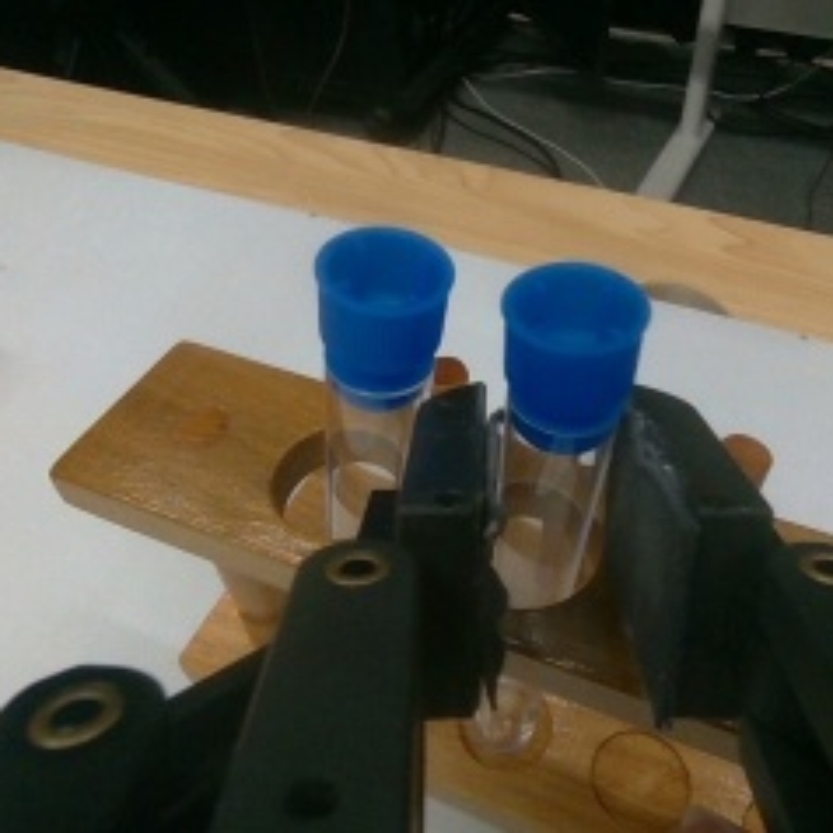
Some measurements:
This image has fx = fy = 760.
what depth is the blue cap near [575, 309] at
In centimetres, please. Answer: 7.9 centimetres or so.
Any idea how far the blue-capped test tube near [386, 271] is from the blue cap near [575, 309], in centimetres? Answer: Roughly 2.5 centimetres in a straight line.
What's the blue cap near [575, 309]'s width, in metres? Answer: Roughly 0.014 metres.
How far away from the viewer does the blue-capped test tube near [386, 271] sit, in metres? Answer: The blue-capped test tube near [386, 271] sits about 0.091 metres away.
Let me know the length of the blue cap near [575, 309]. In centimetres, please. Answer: Roughly 2.0 centimetres.
